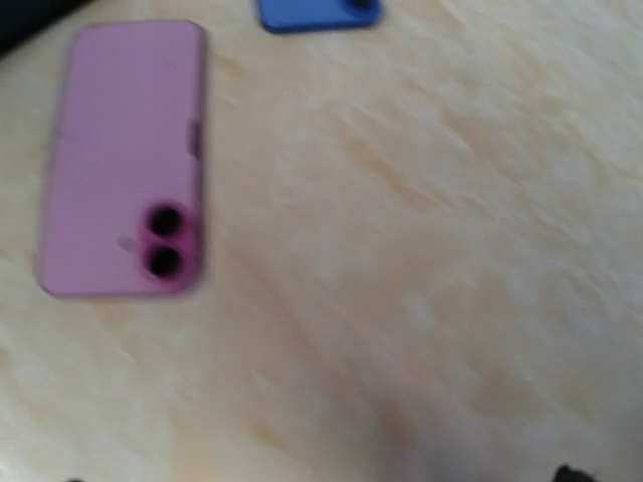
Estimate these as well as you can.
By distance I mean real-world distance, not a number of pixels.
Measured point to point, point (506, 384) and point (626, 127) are 177 millimetres apart.
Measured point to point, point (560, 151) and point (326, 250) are 144 millimetres apart.
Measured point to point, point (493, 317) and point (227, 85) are 172 millimetres apart.
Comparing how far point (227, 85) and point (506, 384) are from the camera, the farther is point (227, 85).
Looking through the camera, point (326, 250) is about 229 millimetres away.
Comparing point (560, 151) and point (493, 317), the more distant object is point (560, 151).
